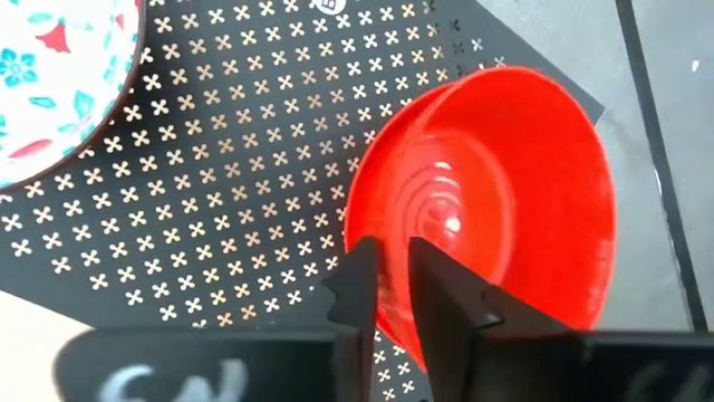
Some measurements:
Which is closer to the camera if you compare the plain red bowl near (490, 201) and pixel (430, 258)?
Pixel (430, 258).
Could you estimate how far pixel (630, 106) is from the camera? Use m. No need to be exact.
0.23 m.
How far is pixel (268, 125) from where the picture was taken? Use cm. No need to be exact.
17 cm.
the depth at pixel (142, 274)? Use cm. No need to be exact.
16 cm.
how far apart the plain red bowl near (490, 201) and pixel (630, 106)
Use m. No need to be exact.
0.15 m.
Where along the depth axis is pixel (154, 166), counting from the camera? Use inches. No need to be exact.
6 in.
